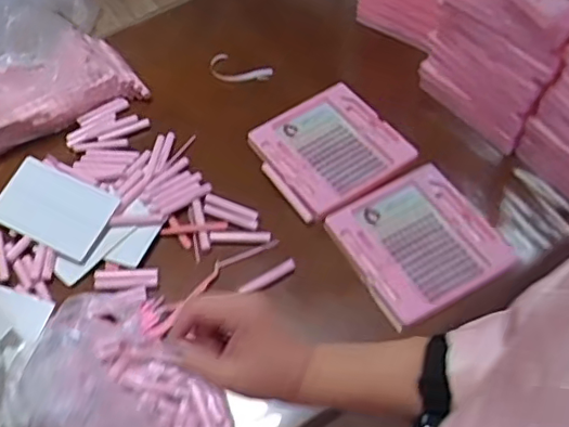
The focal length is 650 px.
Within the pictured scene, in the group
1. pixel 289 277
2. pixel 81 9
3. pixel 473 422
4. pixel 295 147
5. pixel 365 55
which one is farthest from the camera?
pixel 81 9

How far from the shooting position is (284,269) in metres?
0.902

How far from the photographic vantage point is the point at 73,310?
0.839m

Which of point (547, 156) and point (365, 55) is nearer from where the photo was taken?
point (547, 156)

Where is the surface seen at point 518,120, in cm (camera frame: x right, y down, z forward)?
(34.1, -13.5, 95.6)

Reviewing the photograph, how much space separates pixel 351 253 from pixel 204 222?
221mm

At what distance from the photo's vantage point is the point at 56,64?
990mm

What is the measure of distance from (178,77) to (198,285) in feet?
1.288

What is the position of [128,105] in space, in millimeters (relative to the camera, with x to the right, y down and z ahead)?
(-268, -185, 1103)

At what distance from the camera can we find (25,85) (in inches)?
39.28

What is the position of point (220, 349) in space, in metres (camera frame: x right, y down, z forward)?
(-0.053, 0.114, 0.539)

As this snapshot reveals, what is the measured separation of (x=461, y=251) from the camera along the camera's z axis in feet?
3.012

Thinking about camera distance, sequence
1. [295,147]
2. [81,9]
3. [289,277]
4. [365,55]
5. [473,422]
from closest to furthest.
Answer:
[473,422] → [289,277] → [295,147] → [365,55] → [81,9]

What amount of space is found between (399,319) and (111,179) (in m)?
0.481

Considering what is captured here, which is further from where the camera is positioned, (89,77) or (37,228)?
(89,77)

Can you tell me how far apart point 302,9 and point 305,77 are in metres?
0.130

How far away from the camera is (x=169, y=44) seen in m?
1.346

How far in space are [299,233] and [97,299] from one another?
0.297 m

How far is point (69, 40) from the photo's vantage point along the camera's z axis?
105.0 cm

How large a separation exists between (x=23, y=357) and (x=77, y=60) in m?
0.499

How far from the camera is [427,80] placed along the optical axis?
1.073m

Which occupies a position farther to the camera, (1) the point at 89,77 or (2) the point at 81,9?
(2) the point at 81,9

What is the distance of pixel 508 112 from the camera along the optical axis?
970mm
